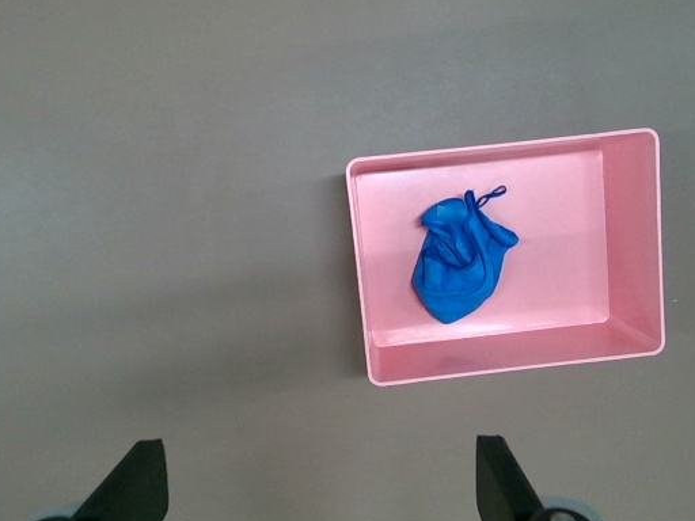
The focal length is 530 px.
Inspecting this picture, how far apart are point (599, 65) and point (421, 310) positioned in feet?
1.165

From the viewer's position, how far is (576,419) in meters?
0.664

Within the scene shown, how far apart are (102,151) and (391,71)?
351mm

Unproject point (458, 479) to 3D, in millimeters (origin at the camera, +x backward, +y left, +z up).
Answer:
(-675, -143, -283)

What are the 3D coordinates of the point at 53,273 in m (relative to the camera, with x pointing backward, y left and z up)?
(-0.638, 0.356, -0.015)

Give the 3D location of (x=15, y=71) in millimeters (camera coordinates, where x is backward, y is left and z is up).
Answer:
(-604, 383, 219)

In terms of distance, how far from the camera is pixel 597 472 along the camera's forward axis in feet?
2.211

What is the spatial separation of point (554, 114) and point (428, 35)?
174 millimetres

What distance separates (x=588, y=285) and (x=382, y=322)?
25.7 cm

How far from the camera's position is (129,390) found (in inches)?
25.94

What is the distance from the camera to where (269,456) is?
26.43 inches

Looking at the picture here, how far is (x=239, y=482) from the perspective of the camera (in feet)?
2.219

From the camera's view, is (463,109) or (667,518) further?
(667,518)

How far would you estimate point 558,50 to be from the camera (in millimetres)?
600

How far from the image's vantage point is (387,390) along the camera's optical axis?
0.659 meters

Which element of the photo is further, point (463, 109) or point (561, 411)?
point (561, 411)

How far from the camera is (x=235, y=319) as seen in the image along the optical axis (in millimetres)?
646

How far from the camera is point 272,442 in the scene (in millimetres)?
669

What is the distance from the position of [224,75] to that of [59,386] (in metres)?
0.433

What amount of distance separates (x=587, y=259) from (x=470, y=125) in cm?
21.7
